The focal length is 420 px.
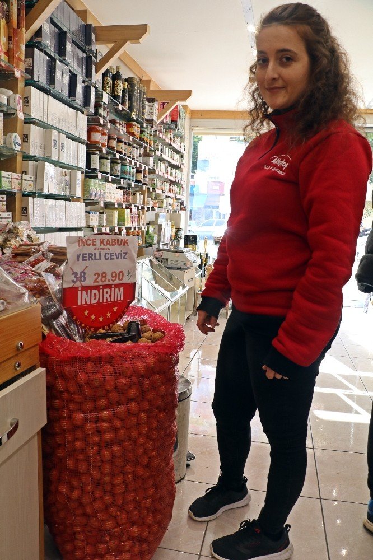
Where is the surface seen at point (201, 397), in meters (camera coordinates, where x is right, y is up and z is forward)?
(0.11, -0.85, 3.04)

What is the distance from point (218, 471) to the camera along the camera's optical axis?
2125 mm

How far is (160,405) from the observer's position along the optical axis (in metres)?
1.35

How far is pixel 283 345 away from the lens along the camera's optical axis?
1190 mm

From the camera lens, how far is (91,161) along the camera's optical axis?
379 centimetres

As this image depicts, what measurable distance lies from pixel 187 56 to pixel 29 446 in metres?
5.06

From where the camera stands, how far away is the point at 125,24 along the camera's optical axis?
3861 millimetres

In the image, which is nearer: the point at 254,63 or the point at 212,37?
the point at 254,63

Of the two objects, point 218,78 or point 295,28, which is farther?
point 218,78

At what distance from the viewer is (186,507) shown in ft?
6.02

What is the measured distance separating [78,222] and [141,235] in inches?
83.3

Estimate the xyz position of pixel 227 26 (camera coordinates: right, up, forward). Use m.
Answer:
(0.41, 2.55, 4.25)

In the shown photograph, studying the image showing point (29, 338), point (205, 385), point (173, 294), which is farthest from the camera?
point (173, 294)

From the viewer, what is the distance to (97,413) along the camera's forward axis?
1240mm

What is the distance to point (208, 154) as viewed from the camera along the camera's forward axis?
8.42 meters

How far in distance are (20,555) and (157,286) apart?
3.30m

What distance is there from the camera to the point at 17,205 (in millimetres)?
2781

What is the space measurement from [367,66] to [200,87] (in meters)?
2.35

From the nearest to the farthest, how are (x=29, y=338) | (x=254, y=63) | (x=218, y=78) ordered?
(x=29, y=338) → (x=254, y=63) → (x=218, y=78)

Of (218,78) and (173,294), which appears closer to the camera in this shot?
(173,294)

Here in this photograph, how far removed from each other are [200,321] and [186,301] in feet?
12.3

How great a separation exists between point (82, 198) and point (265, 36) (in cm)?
266

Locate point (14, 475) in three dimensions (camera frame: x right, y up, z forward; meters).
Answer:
(-0.43, -0.49, 1.06)
